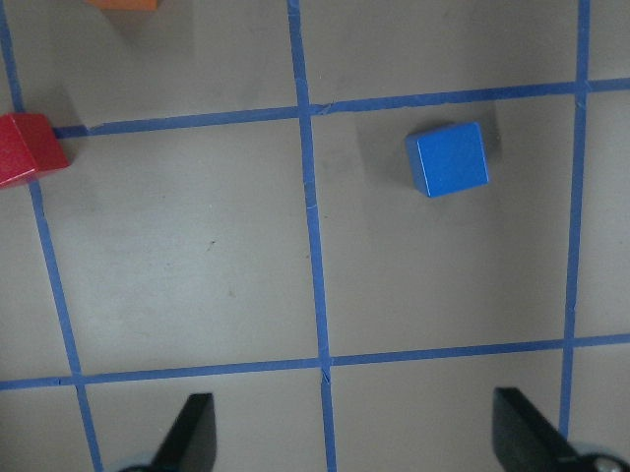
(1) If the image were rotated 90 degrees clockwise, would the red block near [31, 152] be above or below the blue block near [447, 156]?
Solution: Above
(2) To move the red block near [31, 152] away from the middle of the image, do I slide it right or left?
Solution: Left
